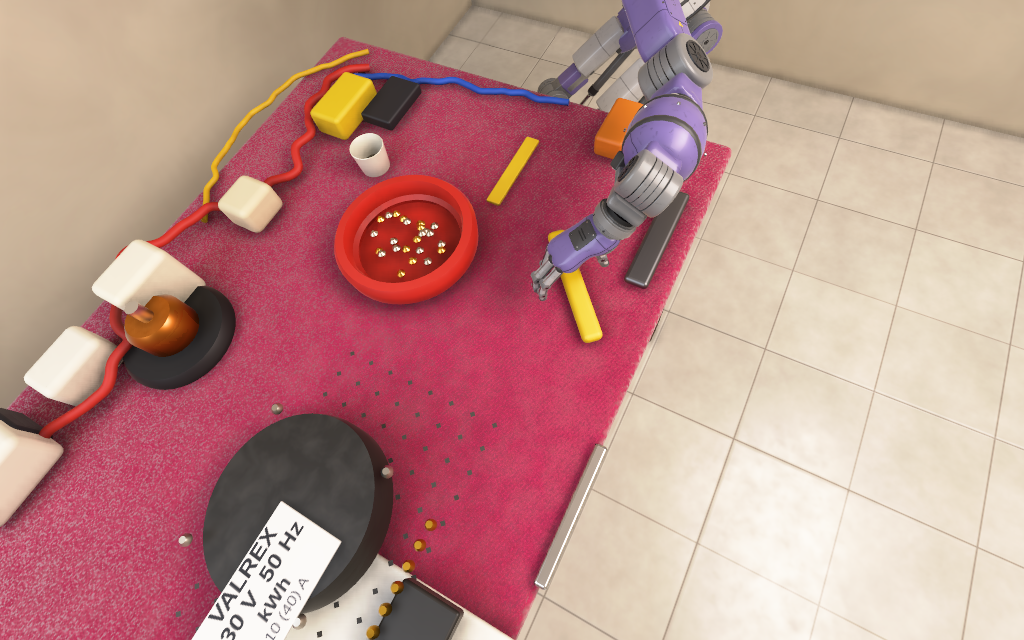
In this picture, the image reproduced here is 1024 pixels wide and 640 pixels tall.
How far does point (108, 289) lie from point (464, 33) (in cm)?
210.4

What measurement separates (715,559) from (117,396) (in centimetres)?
145.2

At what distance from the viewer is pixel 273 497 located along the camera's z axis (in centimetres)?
74.0

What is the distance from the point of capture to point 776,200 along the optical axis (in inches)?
72.88

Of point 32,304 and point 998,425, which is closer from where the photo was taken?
point 32,304

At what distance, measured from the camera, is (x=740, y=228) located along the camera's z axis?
5.964 ft

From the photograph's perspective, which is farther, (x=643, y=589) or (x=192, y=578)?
(x=643, y=589)

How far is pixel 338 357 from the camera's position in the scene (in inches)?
35.41

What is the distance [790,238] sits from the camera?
1.78m

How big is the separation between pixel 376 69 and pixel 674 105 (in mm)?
807

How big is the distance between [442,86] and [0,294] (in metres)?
1.19

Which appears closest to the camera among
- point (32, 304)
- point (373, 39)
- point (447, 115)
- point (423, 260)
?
point (423, 260)

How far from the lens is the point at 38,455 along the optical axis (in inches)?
32.69

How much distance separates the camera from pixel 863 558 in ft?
4.44

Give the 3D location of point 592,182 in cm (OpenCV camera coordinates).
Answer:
(16.0, -27.2, 100.3)

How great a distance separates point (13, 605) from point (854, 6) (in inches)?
104.96

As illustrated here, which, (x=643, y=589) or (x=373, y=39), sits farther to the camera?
(x=373, y=39)

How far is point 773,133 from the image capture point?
198.1cm

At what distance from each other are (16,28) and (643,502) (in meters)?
1.88

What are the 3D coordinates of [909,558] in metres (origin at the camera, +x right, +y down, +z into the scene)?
(1.054, 0.633, 1.343)

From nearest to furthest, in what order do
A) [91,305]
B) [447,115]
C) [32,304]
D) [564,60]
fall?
[447,115]
[32,304]
[91,305]
[564,60]

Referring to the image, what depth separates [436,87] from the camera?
116.4 centimetres

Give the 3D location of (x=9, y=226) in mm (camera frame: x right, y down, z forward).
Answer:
(-1193, -222, 1202)
